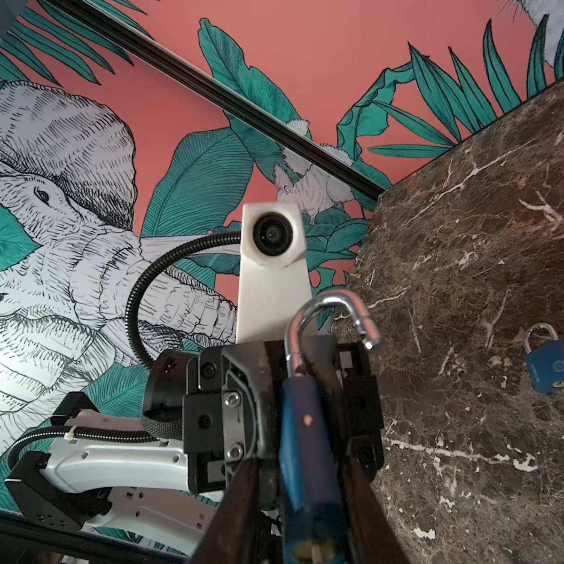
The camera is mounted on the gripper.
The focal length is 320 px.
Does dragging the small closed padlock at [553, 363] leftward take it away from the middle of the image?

No

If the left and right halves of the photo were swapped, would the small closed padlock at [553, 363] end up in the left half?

Yes

